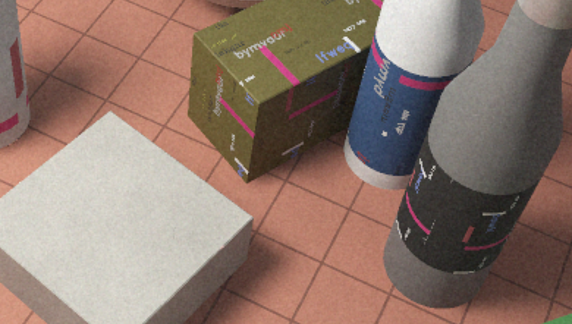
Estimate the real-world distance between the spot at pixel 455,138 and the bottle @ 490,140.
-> 1.8 cm
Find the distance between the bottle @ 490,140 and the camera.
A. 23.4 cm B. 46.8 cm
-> B
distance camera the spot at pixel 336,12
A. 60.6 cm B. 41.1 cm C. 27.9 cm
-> A
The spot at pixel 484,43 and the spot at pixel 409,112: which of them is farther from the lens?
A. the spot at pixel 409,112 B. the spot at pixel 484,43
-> B
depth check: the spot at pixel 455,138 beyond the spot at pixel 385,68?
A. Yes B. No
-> B
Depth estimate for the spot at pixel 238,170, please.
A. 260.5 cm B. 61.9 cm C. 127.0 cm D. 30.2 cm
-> B
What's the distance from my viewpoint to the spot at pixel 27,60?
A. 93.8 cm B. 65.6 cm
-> B
